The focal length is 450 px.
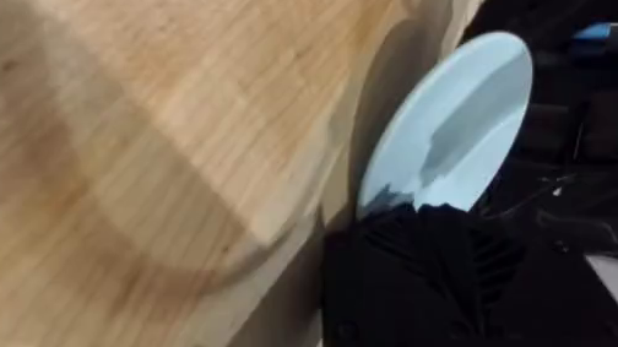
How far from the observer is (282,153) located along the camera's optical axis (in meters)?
0.128

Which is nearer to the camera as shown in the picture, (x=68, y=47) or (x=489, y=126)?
(x=68, y=47)

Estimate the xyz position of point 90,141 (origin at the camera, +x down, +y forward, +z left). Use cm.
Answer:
(-0.5, 7.6, 3.7)

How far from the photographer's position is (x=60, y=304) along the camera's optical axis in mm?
76

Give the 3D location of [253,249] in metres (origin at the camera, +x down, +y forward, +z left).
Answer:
(0.021, 0.124, 0.016)

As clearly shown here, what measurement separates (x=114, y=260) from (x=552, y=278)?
5.15 inches

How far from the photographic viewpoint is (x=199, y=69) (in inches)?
3.72

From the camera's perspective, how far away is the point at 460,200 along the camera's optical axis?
0.700ft

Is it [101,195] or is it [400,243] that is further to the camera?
[400,243]

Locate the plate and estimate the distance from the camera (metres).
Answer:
[451, 128], 0.193 metres

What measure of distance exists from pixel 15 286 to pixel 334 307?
8.5 centimetres

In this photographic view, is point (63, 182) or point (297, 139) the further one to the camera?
point (297, 139)

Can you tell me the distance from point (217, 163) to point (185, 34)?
0.097 feet

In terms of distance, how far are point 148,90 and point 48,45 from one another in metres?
0.020

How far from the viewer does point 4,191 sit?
0.065m

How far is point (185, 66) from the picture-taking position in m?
0.091

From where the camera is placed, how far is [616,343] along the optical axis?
10.8 cm

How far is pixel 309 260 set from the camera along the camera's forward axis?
156 millimetres
